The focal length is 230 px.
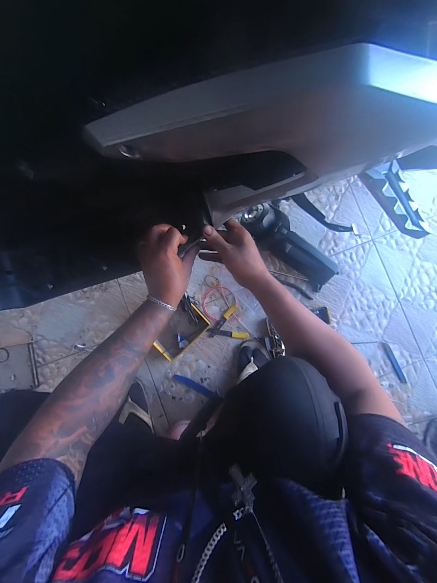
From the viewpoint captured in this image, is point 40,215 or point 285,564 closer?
point 285,564

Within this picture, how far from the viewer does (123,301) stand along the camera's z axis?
713mm

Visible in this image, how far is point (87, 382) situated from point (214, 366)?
1.435 feet

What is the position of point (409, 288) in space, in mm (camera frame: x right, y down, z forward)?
(596, -9, 704)

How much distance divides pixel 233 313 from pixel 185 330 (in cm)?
15.6

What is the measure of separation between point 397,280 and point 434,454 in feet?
1.738

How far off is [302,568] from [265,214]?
0.598 metres

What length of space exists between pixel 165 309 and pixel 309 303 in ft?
1.628

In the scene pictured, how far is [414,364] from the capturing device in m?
0.692

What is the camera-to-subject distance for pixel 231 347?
0.695 meters

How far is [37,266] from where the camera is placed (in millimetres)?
417

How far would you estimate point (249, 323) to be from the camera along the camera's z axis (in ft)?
2.297

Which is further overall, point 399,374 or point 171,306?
point 399,374

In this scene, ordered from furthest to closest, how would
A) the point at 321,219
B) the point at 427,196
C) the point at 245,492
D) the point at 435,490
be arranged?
1. the point at 427,196
2. the point at 321,219
3. the point at 245,492
4. the point at 435,490

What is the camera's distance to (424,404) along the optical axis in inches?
26.87

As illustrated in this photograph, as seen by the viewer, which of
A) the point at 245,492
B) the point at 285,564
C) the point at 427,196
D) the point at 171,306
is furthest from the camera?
the point at 427,196

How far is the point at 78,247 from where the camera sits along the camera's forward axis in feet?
1.360

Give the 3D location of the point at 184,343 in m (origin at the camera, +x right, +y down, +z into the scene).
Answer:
(-0.102, 0.158, 0.686)

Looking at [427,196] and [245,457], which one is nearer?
[245,457]

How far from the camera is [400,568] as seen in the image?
0.148 meters

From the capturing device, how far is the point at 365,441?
244 mm

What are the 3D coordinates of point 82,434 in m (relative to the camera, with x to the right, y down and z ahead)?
(-0.170, 0.178, 0.284)

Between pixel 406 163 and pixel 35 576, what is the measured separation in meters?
0.854
